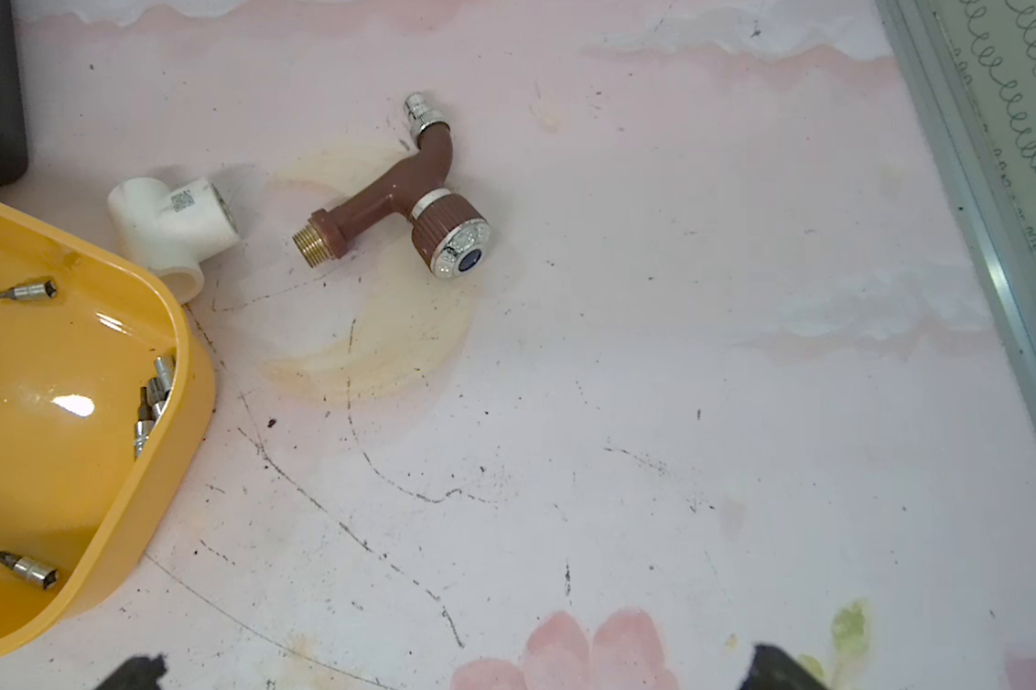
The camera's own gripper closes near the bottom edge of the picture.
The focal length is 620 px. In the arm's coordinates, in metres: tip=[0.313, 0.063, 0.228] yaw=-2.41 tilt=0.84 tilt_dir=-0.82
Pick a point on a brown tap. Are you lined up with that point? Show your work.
Brown tap: at (450, 233)
Spot straight below the gripper: (458, 622)
Offset right in the image ≈ -0.004 m
Offset up in the image ≈ 0.171 m
Image right, in the arm's axes = (cos(yaw), sin(yaw)) = (cos(-2.41), sin(-2.41)) = (-0.744, -0.668)
Image up, in the arm's axes = (-sin(yaw), cos(yaw)) = (0.668, -0.744)
Move = offset right * image right + offset up * image up = -0.004 * (-0.744, -0.668) + 0.171 * (0.668, -0.744) = (0.117, -0.125) m
Target = tip + move = (0.313, 0.063) + (0.117, -0.125) = (0.430, -0.062) m
Distance to move = sqrt(0.117^2 + (-0.125)^2) = 0.171 m
Lined up (within 0.02 m)? 0.171 >= 0.02, so no
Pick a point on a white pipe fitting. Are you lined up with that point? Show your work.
White pipe fitting: at (176, 229)
Spot straight below the gripper: (458, 622)
Offset right in the image ≈ -0.147 m
Offset up in the image ≈ 0.176 m
Image right, in the arm's axes = (cos(yaw), sin(yaw)) = (cos(-2.41), sin(-2.41)) = (-0.744, -0.668)
Image up, in the arm's axes = (-sin(yaw), cos(yaw)) = (0.668, -0.744)
Move = offset right * image right + offset up * image up = -0.147 * (-0.744, -0.668) + 0.176 * (0.668, -0.744) = (0.227, -0.033) m
Target = tip + move = (0.313, 0.063) + (0.227, -0.033) = (0.540, 0.030) m
Distance to move = sqrt(0.227^2 + (-0.033)^2) = 0.229 m
Lined up (within 0.02 m)? 0.229 >= 0.02, so no
